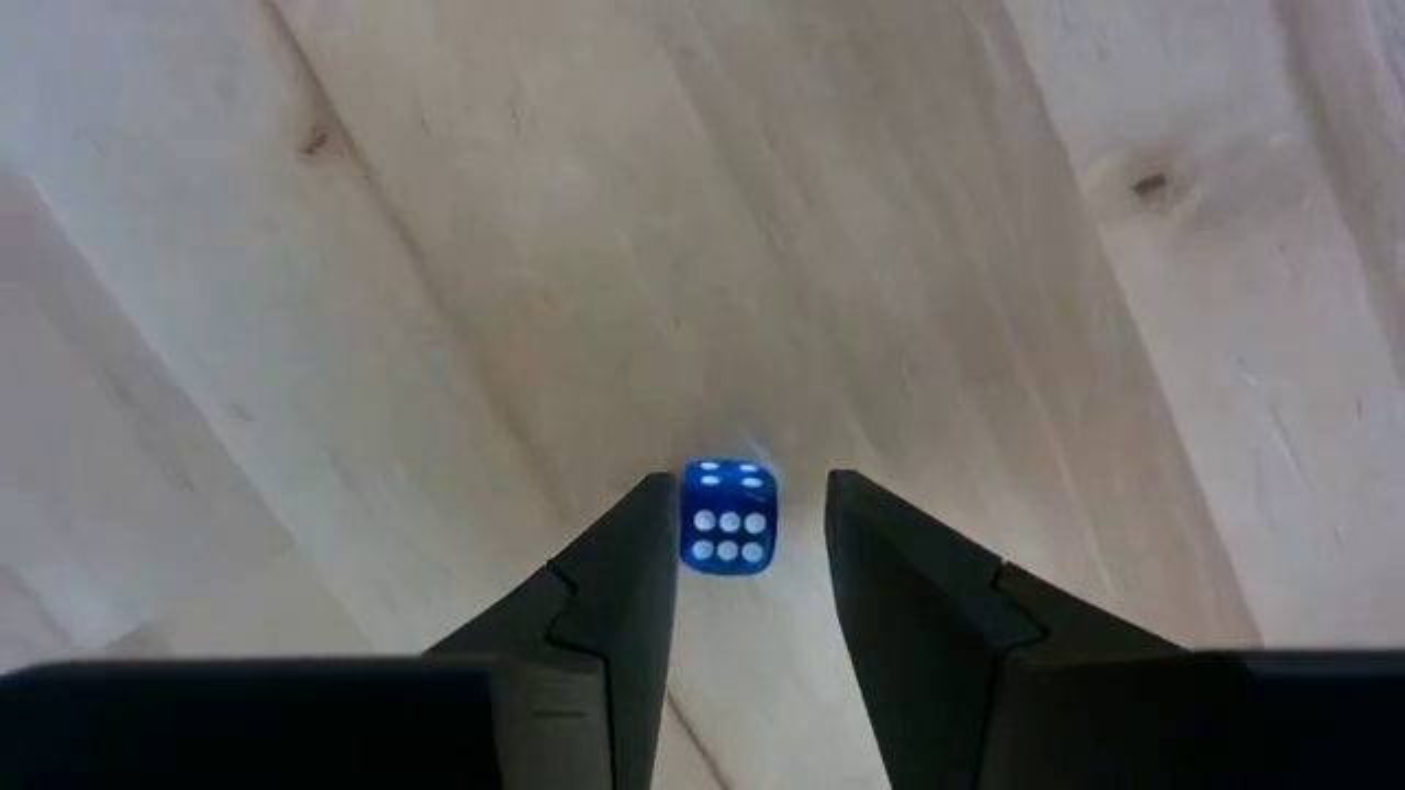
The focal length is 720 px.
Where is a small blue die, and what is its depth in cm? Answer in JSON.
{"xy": [729, 486], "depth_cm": 10.9}
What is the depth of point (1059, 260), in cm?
10.6
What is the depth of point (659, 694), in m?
0.088
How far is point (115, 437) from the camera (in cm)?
11.4
